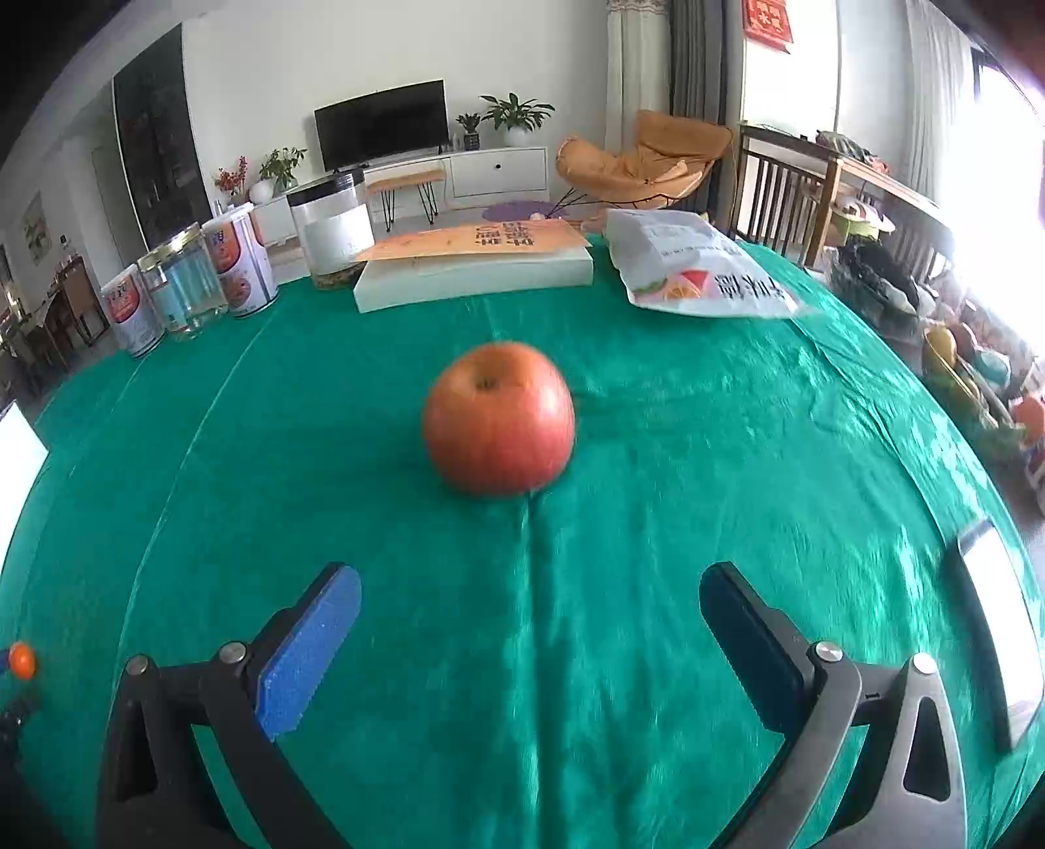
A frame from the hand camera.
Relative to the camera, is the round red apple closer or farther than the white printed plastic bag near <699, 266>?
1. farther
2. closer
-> 2
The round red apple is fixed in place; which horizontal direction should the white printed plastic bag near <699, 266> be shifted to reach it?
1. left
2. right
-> 1
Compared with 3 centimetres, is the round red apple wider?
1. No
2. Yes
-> 2
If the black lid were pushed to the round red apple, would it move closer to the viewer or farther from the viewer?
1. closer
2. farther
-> 1
